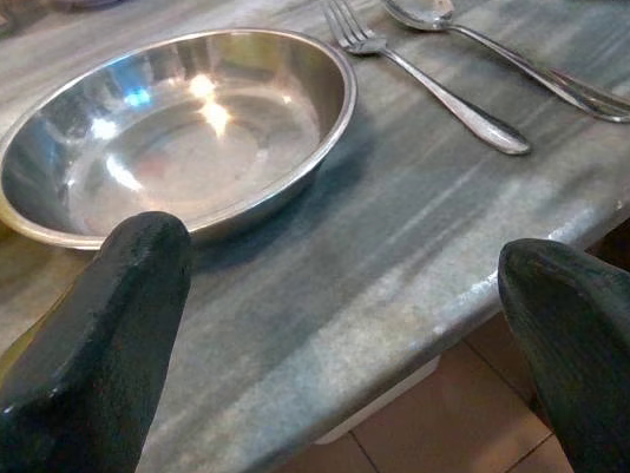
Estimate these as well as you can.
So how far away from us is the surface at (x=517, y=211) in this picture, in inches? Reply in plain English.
The estimated depth of the surface at (x=517, y=211) from the camera is 7.0 inches.

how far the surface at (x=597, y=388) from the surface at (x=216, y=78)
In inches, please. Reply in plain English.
Straight-line distance, the surface at (x=597, y=388) to the surface at (x=216, y=78): 9.0 inches.

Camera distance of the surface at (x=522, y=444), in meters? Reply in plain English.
The surface at (x=522, y=444) has a depth from the camera of 0.788 meters.

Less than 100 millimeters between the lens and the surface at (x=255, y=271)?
nope

